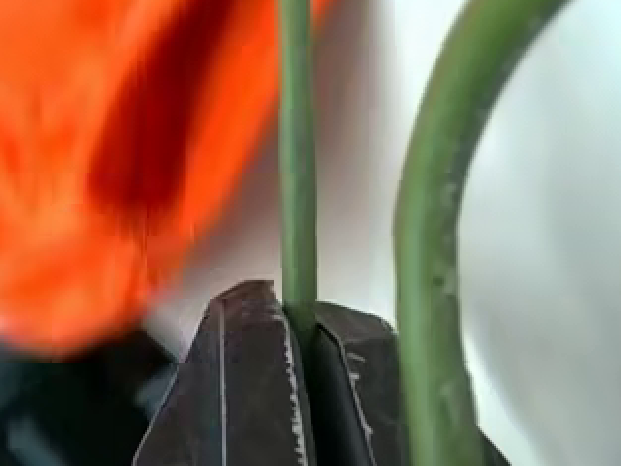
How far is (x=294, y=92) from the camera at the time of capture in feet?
0.29

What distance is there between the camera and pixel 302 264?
0.09 metres

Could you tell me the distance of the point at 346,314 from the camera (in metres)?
0.08

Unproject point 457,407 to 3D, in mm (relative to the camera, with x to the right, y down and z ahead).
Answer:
(11, 13, 58)

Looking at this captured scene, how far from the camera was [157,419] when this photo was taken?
67 millimetres

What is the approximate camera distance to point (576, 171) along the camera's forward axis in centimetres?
11.8

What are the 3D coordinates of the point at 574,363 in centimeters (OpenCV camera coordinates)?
(4.0, 2.0, 12.3)

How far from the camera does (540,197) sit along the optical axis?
122mm

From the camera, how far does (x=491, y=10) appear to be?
5.9 cm

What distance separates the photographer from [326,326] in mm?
75

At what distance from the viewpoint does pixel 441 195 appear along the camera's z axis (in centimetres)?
5.8

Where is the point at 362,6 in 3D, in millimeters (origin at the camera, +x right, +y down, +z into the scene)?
(8, -37, 131)

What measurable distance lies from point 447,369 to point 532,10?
27mm
